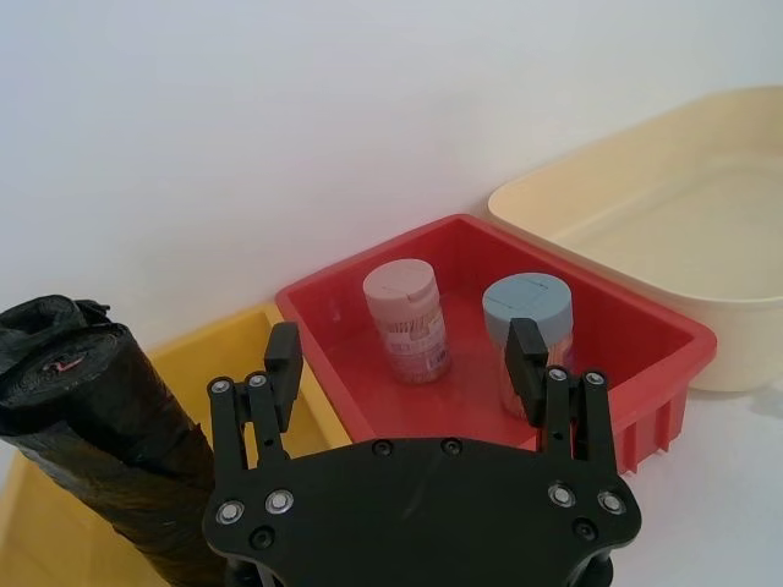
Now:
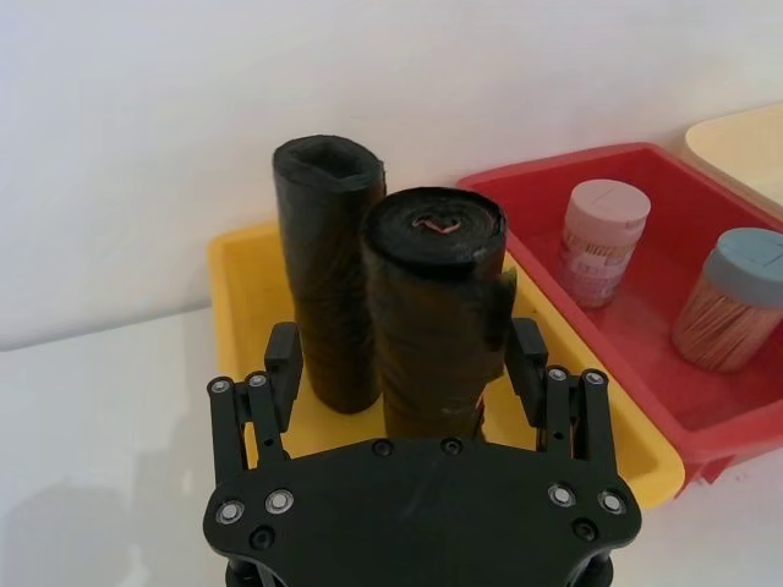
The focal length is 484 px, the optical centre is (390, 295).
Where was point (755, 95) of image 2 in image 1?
[549, 151]
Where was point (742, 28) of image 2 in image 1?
[501, 103]
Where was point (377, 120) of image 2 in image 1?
[157, 261]
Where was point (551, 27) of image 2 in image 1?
[305, 145]
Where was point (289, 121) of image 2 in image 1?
[63, 284]
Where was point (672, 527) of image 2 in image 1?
out of view
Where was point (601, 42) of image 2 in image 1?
[363, 144]
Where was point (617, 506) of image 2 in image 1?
on the gripper
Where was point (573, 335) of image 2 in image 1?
[336, 424]
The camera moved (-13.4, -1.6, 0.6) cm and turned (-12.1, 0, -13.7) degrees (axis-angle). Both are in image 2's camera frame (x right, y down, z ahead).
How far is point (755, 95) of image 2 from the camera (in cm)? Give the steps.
In image 1: (549, 151)
Lens distortion: small
Without the rotation = (549, 151) rotated by (12.1, 0, 13.7) degrees = (607, 79)
Shift in x = 607 - 755 = -148 px
Pixels from centre = 607 - 390 = 217 px
Depth = (focal length · move right - pixels from centre · move ahead) / shift = (484 · (-13.4) - 217 · 0.6) / (-148) = (-6485.6 - 130.2) / (-148) = -6615.8 / (-148) = 44.7 cm
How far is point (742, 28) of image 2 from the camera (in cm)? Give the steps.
In image 1: (501, 103)
Lens distortion: small
Without the rotation = (501, 103) rotated by (12.1, 0, 13.7) degrees = (573, 10)
Shift in x = 573 - 742 = -169 px
Pixels from centre = 573 - 390 = 183 px
Depth = (focal length · move right - pixels from centre · move ahead) / shift = (484 · (-13.4) - 183 · 0.6) / (-169) = (-6485.6 - 109.8) / (-169) = -6595.4 / (-169) = 39.0 cm
